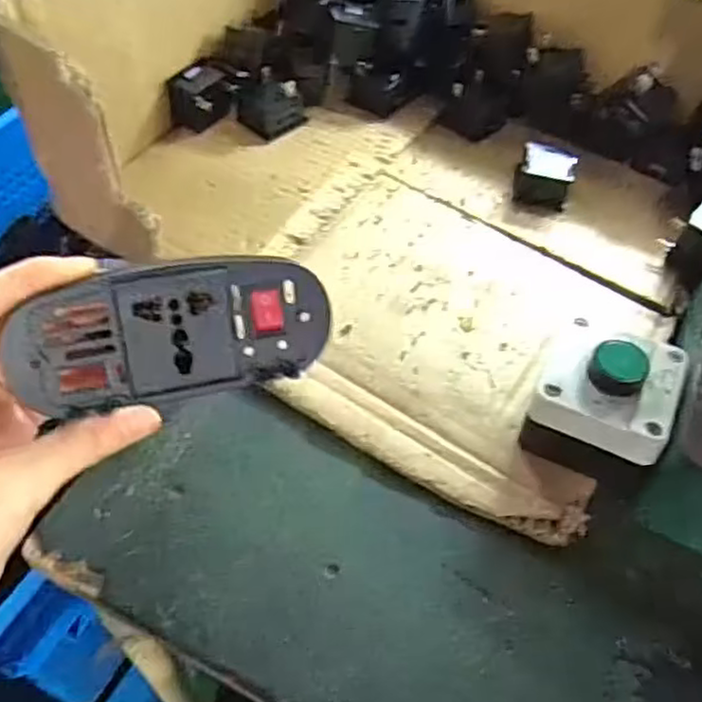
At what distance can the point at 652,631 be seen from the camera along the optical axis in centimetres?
34.1

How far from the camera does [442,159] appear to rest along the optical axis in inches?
21.20

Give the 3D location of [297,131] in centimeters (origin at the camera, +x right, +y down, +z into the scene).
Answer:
(-4.1, -16.7, 54.1)

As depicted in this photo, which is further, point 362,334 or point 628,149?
point 628,149

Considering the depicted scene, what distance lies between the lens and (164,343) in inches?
10.02

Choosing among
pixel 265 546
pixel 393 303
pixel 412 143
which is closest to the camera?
pixel 265 546

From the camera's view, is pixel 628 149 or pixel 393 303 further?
pixel 628 149

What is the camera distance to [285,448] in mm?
387

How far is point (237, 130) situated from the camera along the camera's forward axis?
542mm

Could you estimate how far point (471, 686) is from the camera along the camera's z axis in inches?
12.61

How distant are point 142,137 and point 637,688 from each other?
47.1cm

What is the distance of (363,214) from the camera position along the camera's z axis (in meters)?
0.49

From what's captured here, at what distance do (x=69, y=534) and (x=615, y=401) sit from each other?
280mm

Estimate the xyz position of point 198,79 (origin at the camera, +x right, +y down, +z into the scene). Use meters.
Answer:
(-0.111, -0.199, 0.521)

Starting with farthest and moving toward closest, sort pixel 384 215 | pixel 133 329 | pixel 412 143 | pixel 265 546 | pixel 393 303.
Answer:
1. pixel 412 143
2. pixel 384 215
3. pixel 393 303
4. pixel 265 546
5. pixel 133 329

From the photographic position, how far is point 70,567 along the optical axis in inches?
13.40

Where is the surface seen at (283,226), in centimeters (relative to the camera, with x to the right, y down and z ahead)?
(-4.5, -8.3, 47.5)

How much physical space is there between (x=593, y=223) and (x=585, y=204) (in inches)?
0.76

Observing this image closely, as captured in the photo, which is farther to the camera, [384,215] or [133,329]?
[384,215]

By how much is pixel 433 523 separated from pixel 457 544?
1.6cm

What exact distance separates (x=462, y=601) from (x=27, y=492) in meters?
0.21

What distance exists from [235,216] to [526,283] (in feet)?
0.66

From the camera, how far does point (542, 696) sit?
0.32m
